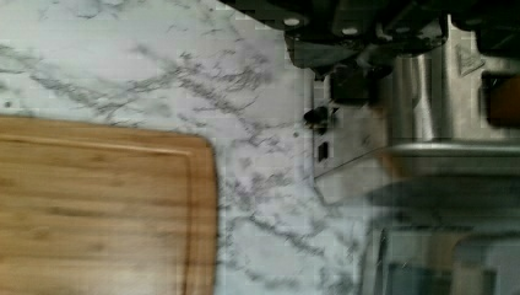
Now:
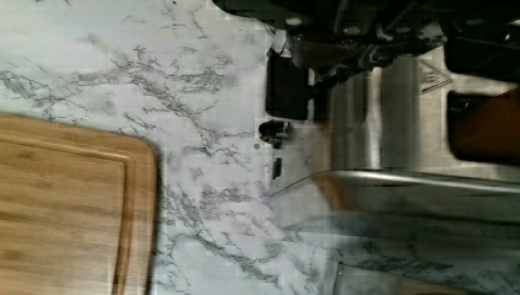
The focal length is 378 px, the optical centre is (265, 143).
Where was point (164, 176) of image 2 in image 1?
[219, 167]
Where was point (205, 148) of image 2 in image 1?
[251, 139]
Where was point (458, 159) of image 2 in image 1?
[494, 128]
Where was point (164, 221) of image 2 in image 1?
[223, 207]
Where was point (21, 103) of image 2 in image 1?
[85, 112]
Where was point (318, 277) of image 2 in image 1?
[359, 246]
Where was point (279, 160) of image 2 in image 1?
[324, 144]
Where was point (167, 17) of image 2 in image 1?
[206, 24]
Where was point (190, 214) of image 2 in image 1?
[244, 199]
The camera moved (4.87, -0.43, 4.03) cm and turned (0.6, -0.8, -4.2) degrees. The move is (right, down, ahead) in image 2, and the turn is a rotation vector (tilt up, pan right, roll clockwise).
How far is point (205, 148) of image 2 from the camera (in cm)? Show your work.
Same point in image 1: (251, 139)
Lens distortion: small
Corrected for the turn = (251, 139) rotated by (-0.6, 0.8, 4.2) degrees = (256, 142)
Parallax in x = 256 - 205 = 51 px
Pixels from centre = 256 - 265 = -9 px
Depth = (focal length * move right - pixels from centre * move ahead) / parallax = (378 * 4.87 - (-9) * 4.03) / 51 = (1840.86 - (-36.27)) / 51 = 1877.13 / 51 = 36.8 cm
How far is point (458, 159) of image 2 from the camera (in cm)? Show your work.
Same point in image 1: (494, 128)
Lens distortion: small
Corrected for the turn = (494, 128) rotated by (-0.6, 0.8, 4.2) degrees = (502, 149)
Parallax in x = 502 - 458 = 44 px
Pixels from centre = 502 - 265 = 237 px
Depth = (focal length * move right - pixels from centre * move ahead) / parallax = (378 * 4.87 - 237 * 4.03) / 44 = (1840.86 - 955.11) / 44 = 885.75 / 44 = 20.1 cm
